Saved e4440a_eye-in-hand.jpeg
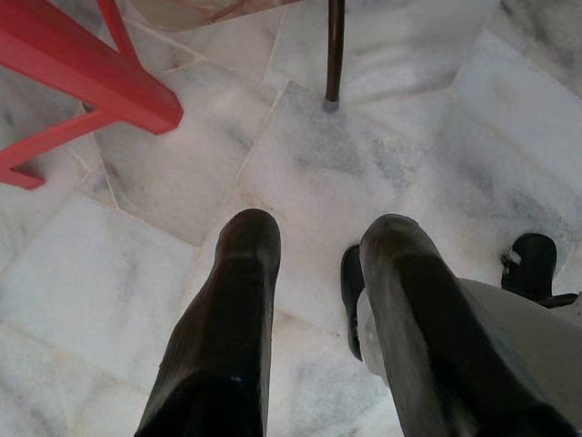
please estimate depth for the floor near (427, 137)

62.6 cm

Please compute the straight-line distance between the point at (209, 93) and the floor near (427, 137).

38.8 cm

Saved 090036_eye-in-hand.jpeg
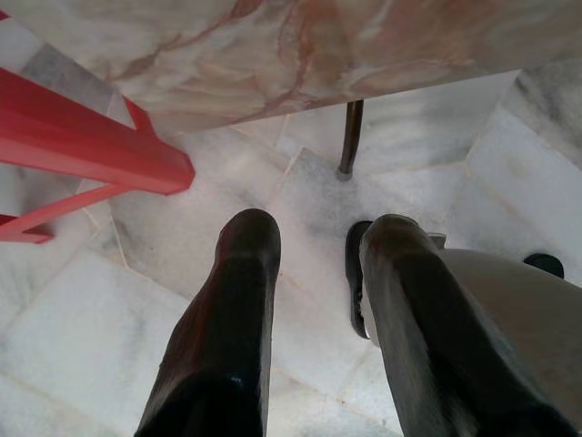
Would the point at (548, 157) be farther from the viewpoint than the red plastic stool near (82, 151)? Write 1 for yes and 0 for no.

1

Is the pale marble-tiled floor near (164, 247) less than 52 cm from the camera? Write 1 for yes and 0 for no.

0

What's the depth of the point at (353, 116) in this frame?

48.4 cm

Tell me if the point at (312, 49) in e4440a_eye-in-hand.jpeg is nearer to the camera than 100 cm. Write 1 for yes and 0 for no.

1

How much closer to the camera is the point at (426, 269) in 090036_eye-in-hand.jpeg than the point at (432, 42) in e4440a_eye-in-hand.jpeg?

55.0 cm

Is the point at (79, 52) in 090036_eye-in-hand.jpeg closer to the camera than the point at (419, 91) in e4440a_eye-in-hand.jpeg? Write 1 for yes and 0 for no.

1

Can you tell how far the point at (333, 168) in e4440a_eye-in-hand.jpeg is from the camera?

63.7 cm

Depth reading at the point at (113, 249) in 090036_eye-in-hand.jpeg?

66.7 cm

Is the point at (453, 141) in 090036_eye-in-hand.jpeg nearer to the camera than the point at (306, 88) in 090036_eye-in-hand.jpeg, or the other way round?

the point at (306, 88) in 090036_eye-in-hand.jpeg

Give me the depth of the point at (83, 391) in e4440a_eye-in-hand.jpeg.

68.2 cm

